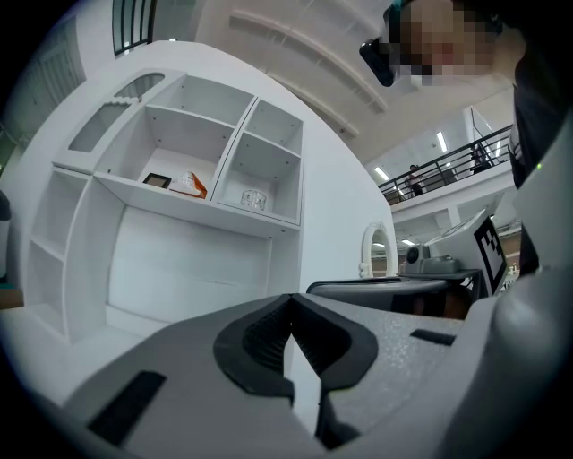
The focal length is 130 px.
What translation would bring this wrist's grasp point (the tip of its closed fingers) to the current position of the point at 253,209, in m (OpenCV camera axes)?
(-0.107, -0.109, 0.280)

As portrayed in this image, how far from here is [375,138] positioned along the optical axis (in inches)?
144.39

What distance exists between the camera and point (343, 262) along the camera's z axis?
88.8 cm

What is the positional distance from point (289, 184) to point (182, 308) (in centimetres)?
68.6

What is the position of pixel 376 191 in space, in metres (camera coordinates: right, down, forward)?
(1.155, -0.477, 1.538)

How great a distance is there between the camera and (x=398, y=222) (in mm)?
2957

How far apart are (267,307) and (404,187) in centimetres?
441.9

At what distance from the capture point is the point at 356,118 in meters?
3.36

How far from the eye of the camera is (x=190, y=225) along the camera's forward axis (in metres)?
0.50

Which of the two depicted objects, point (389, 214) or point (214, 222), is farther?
point (389, 214)

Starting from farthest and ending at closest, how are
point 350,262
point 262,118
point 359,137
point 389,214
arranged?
point 359,137 > point 389,214 > point 350,262 > point 262,118

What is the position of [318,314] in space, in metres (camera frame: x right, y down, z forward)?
(0.019, 0.054, 0.075)

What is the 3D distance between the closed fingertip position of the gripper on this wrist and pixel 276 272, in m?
0.46

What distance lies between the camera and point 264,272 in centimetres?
60.9

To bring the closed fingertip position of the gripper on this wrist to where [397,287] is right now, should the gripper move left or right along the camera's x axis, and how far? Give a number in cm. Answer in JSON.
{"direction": "right", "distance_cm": 6.5}

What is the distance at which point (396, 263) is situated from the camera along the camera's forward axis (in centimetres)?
132.5

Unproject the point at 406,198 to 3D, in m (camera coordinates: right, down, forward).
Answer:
(3.289, -0.816, 2.966)

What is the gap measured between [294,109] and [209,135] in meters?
1.07

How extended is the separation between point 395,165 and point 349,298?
5970mm

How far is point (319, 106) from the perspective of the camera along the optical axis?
3225mm

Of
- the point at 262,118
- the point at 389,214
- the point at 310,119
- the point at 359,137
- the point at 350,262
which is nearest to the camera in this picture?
the point at 262,118

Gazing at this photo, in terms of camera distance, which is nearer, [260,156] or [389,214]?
[260,156]

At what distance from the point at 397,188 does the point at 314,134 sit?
3.46 metres

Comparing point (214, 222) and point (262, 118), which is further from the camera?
point (262, 118)

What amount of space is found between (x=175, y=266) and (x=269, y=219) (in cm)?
42.9

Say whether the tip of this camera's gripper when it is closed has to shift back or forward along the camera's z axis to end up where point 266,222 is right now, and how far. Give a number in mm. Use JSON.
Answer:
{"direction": "forward", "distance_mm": 310}

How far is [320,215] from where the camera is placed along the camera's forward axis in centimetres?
86.5
